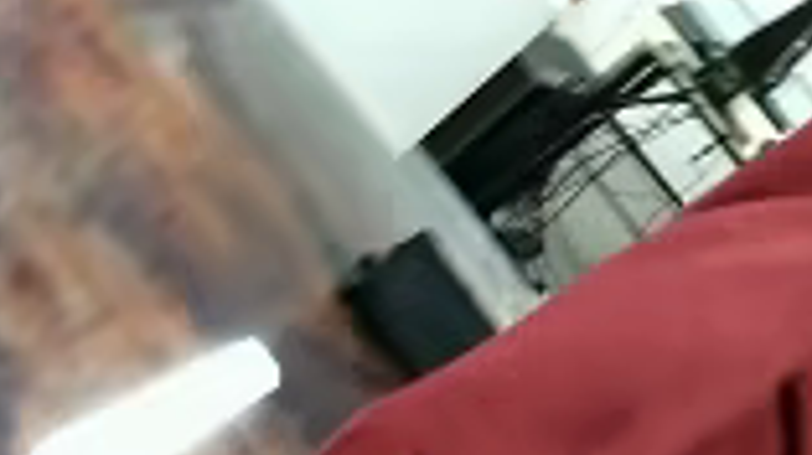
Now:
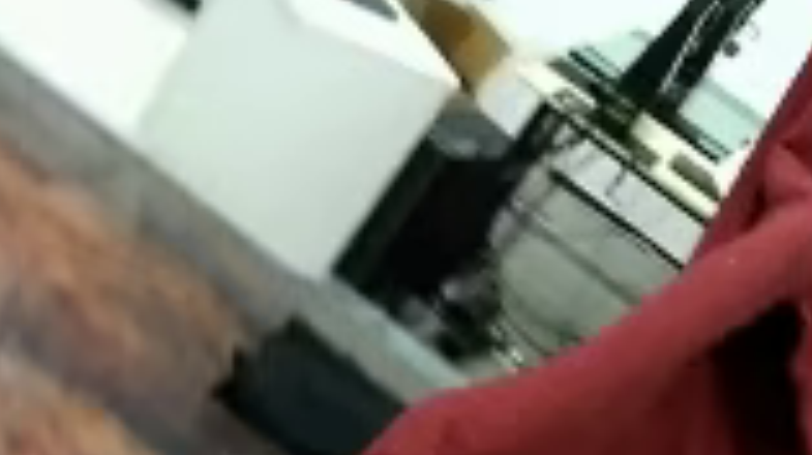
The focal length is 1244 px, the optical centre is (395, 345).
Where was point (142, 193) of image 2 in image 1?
[284, 61]
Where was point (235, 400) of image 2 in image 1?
[352, 306]
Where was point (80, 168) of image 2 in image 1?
[228, 19]
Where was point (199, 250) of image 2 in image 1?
[331, 136]
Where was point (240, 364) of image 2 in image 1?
[367, 270]
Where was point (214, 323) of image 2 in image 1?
[338, 217]
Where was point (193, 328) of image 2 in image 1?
[319, 218]
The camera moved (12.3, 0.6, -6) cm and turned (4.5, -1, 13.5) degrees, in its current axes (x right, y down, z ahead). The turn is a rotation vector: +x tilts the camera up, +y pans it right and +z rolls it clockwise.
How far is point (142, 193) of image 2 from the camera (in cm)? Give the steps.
Match in image 1: (284, 61)
Lens distortion: small
Without the rotation = (284, 61) rotated by (-4.5, 1, -13.5) degrees = (256, 192)
Shift in x = 256 - 142 = 114 px
Pixels from centre = 256 - 395 = -139 px
Depth = (focal length · move right - pixels from centre · move ahead) / shift = (1244 · 12.3 - (-139) · (-6)) / 114 = (15301.2 - 834) / 114 = 14467.2 / 114 = 126.9 cm
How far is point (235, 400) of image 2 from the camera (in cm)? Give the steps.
Match in image 1: (352, 306)
Lens distortion: small
Without the rotation = (352, 306) rotated by (-4.5, 1, -13.5) degrees = (377, 411)
Shift in x = 377 - 235 = 142 px
Pixels from centre = 377 - 395 = -18 px
Depth = (focal length · move right - pixels from centre · move ahead) / shift = (1244 · 12.3 - (-18) · (-6)) / 142 = (15301.2 - 108) / 142 = 15193.2 / 142 = 107.0 cm
